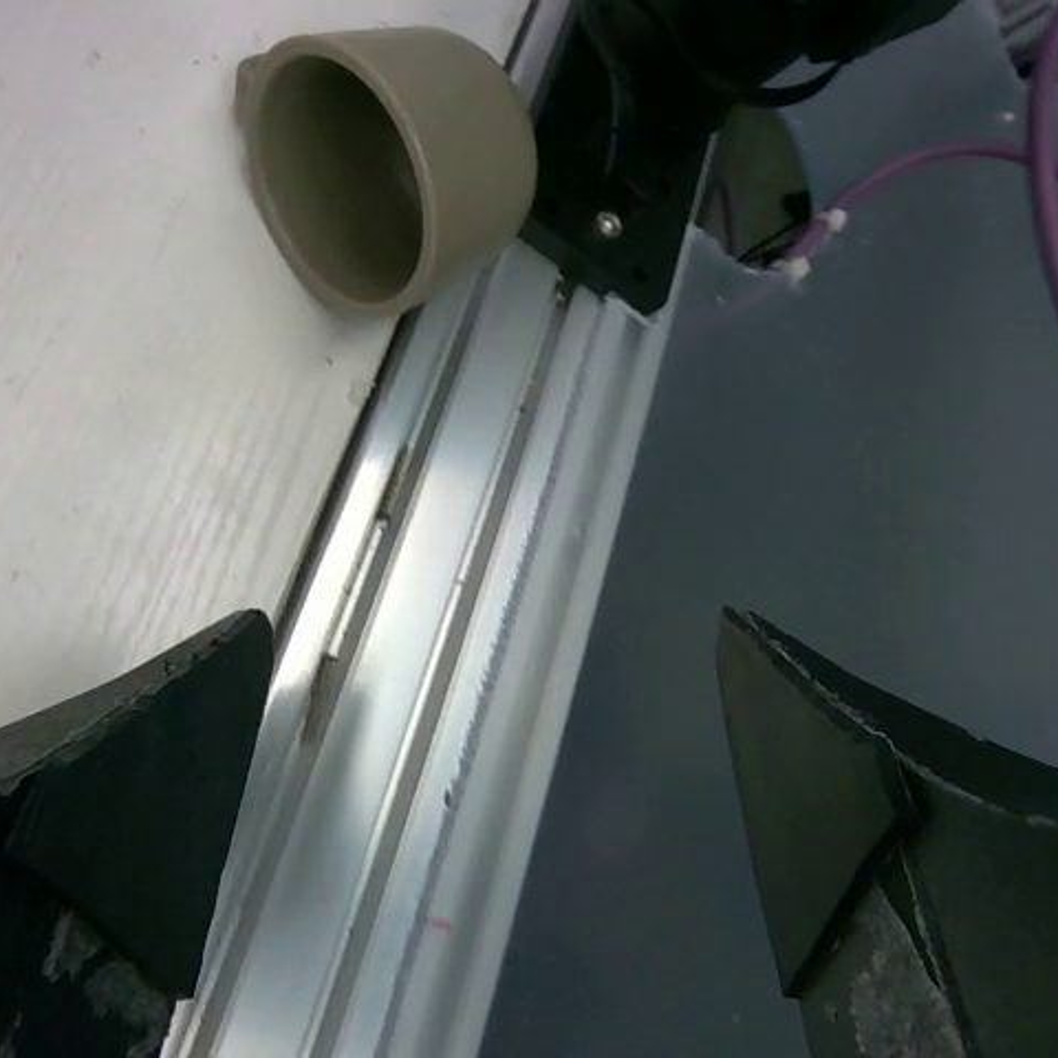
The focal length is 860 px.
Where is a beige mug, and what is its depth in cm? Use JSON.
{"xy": [366, 186], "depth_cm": 24.7}
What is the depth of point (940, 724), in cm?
9.4
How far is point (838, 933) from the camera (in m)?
0.095
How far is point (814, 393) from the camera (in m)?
0.369
